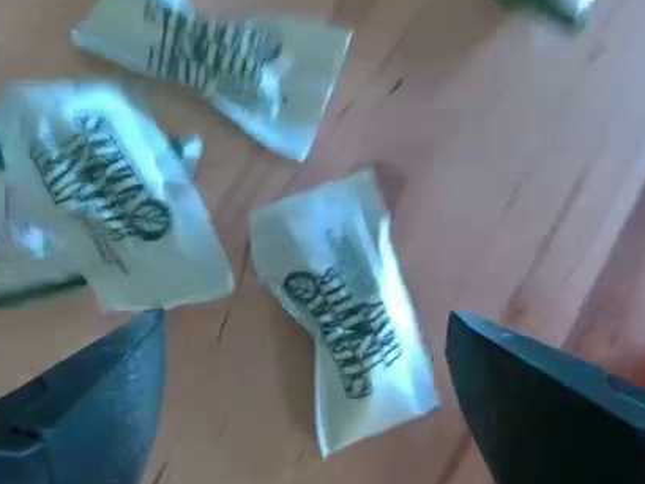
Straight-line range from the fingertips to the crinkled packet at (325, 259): 0.02 metres.
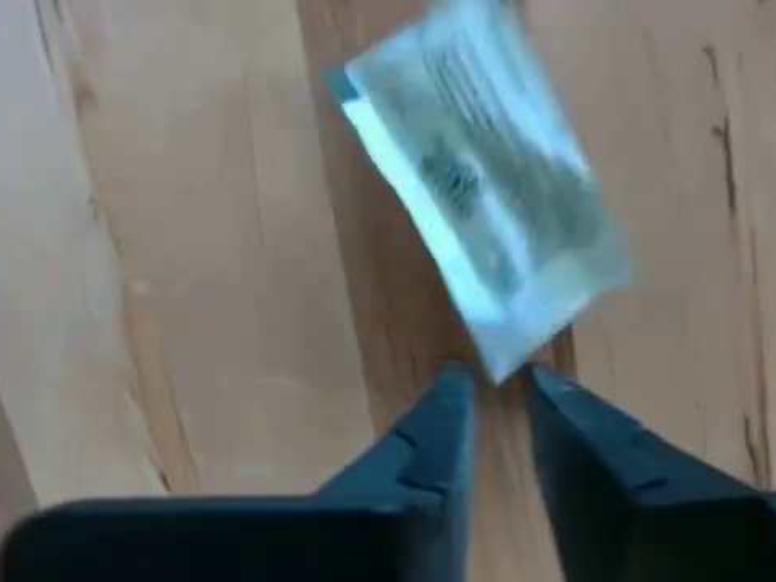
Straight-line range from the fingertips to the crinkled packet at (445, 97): 0.06 metres.
